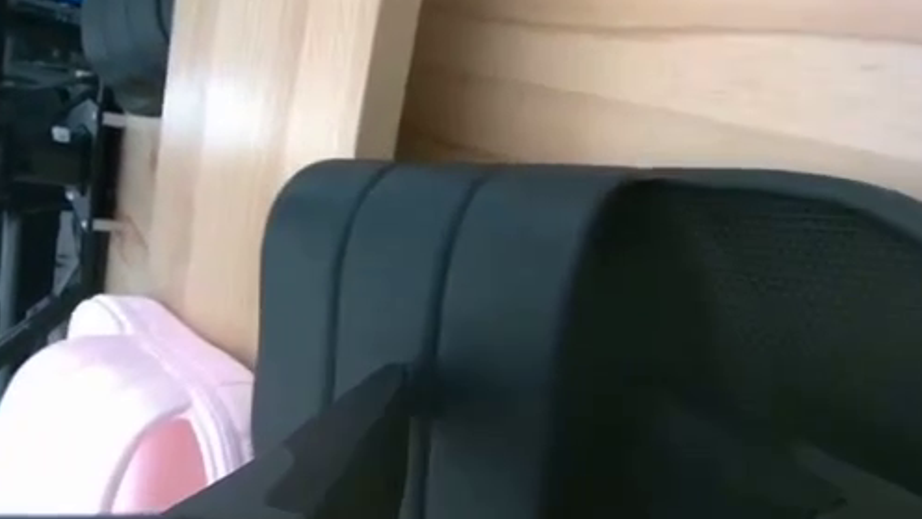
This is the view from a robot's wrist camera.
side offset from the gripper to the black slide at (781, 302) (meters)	0.04 right
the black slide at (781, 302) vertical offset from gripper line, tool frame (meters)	0.02 up
